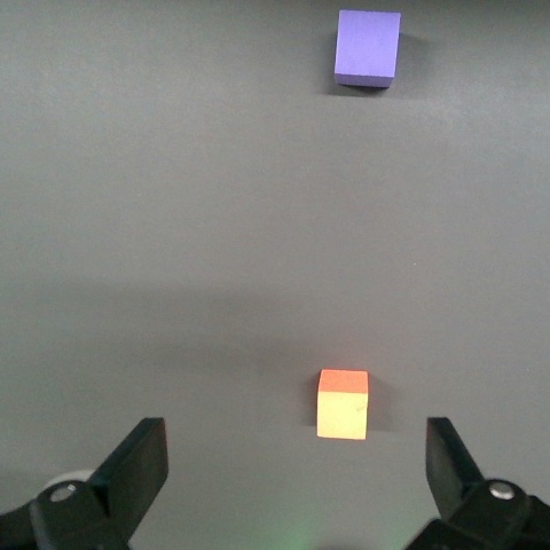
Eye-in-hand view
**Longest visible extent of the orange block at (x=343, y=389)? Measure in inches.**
3 inches

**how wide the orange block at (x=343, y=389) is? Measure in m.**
0.06 metres

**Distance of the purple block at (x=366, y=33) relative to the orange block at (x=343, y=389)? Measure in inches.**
16 inches

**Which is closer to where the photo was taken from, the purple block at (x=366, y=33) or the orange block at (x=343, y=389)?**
the purple block

